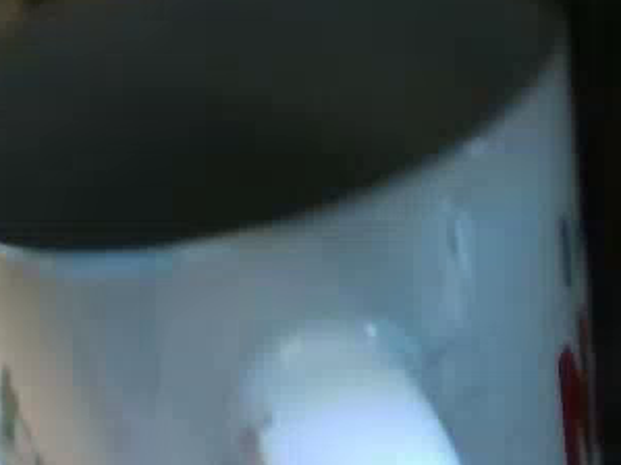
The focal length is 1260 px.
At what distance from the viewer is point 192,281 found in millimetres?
117

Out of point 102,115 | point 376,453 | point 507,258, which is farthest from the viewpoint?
point 102,115

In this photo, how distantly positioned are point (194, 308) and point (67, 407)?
0.02 meters

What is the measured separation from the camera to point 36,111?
0.548 ft

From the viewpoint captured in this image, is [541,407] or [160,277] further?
[541,407]

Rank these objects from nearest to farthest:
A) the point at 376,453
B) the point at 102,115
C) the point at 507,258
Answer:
the point at 376,453, the point at 507,258, the point at 102,115

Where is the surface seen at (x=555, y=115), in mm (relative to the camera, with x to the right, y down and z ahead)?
(26, -12, 135)

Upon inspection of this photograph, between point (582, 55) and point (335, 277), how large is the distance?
0.220ft

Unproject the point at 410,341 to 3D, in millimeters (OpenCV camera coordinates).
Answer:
(10, 11, 122)

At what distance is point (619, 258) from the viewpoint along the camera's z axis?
0.18 m

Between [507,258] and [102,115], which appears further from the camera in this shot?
[102,115]

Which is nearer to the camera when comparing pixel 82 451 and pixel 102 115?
pixel 82 451

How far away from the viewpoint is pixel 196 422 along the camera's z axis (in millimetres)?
125

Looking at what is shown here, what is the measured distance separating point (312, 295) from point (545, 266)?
3.0 cm

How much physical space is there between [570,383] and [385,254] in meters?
0.04

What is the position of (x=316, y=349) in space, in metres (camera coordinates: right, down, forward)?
(0.001, 0.011, 0.116)

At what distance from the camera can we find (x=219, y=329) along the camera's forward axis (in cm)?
11.9

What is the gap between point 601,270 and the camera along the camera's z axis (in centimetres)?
18.8

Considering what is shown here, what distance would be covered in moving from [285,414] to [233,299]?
0.01 m

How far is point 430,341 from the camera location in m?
0.12

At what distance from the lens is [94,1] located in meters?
0.17

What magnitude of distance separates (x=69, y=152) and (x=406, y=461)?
0.08 m

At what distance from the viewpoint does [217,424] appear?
0.12m
